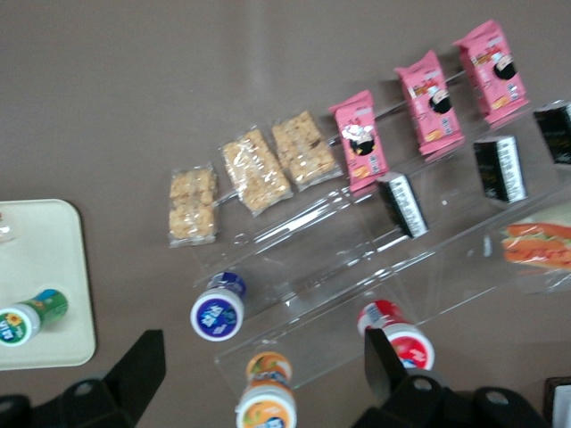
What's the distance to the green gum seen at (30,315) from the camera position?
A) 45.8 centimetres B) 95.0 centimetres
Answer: A
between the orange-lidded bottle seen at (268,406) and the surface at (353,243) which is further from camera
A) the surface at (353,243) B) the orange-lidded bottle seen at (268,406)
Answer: A
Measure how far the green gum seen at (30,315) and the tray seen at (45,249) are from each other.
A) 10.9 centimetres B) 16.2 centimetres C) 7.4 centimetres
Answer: A
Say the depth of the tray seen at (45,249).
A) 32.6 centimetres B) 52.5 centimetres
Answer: B
